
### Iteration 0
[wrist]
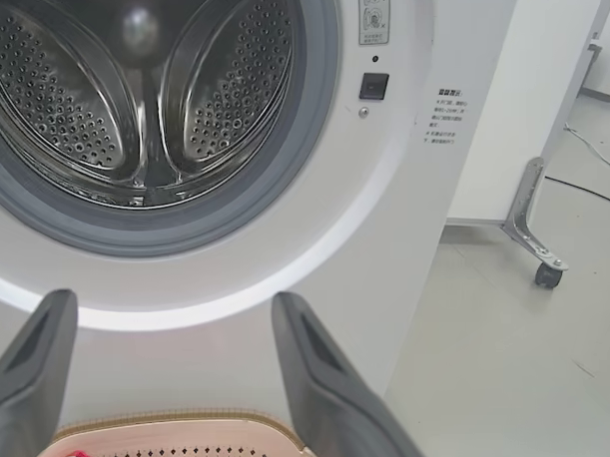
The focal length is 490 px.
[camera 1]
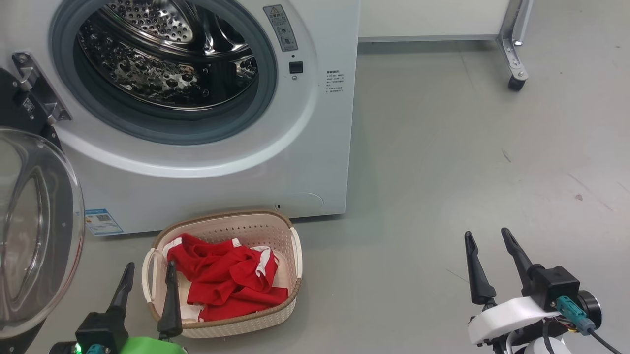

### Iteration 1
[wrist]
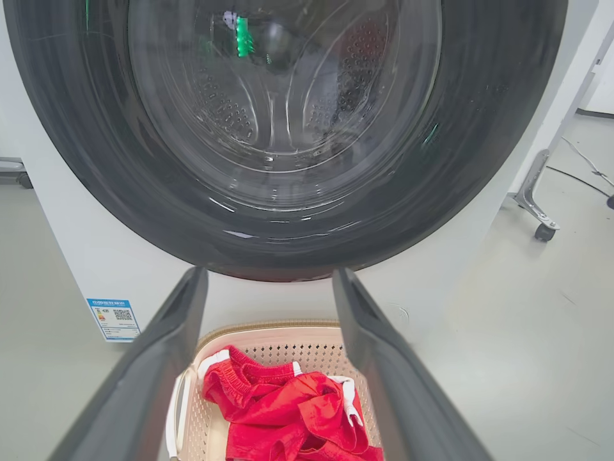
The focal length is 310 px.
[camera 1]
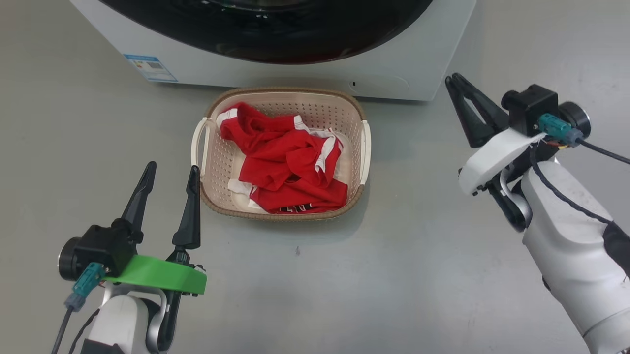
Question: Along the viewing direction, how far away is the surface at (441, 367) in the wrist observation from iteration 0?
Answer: The range from the camera to the surface at (441, 367) in the wrist observation from iteration 0 is 84.5 centimeters.

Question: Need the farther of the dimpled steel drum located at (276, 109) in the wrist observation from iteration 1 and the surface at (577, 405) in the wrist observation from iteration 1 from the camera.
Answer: Comparing how far the dimpled steel drum located at (276, 109) in the wrist observation from iteration 1 and the surface at (577, 405) in the wrist observation from iteration 1 are from the camera, the farther is the surface at (577, 405) in the wrist observation from iteration 1.

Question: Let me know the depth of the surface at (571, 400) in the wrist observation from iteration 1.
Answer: The z-distance from the camera to the surface at (571, 400) in the wrist observation from iteration 1 is 56.7 centimeters.

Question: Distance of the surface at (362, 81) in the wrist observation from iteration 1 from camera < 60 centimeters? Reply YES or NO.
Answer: YES

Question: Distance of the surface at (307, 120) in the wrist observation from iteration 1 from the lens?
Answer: The estimated depth of the surface at (307, 120) in the wrist observation from iteration 1 from the camera is 35.5 centimeters.

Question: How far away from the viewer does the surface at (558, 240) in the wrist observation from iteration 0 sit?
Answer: Measured from the camera, the surface at (558, 240) in the wrist observation from iteration 0 is 135.5 centimeters away.

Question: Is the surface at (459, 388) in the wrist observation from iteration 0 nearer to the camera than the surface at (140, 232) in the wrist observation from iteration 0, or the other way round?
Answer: In the depth comparison of the surface at (140, 232) in the wrist observation from iteration 0 and the surface at (459, 388) in the wrist observation from iteration 0, the closer one is the surface at (140, 232) in the wrist observation from iteration 0.

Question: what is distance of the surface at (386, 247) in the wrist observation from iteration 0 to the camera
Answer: Looking through the camera, the surface at (386, 247) in the wrist observation from iteration 0 is about 47.9 centimeters away.

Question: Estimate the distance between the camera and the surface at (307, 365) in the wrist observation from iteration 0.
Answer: The depth of the surface at (307, 365) in the wrist observation from iteration 0 is 7.7 centimeters.

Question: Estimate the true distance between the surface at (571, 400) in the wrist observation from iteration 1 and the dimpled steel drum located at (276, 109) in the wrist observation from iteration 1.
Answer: A straight line from the surface at (571, 400) in the wrist observation from iteration 1 to the dimpled steel drum located at (276, 109) in the wrist observation from iteration 1 would be 68.9 centimeters long.

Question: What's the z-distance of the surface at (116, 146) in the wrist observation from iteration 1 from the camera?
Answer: Judging by eye, the surface at (116, 146) in the wrist observation from iteration 1 is 29.8 centimeters from the camera.

